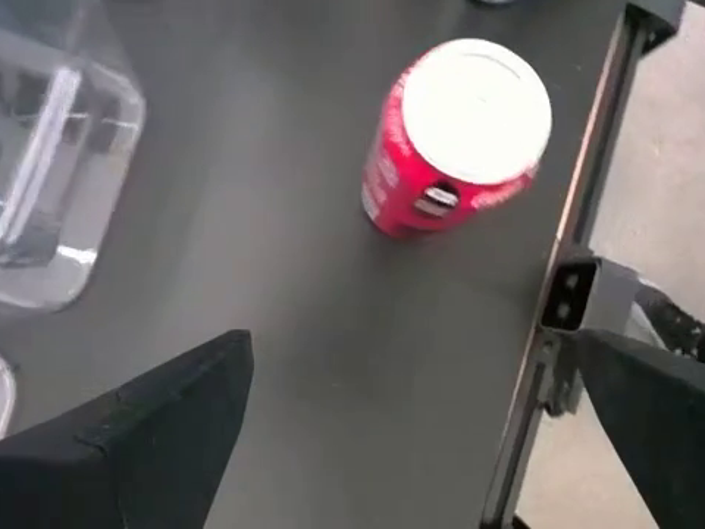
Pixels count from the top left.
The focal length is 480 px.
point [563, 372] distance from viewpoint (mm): 268
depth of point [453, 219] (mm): 206
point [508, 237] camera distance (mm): 295
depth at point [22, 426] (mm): 264
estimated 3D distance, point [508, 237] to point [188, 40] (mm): 228
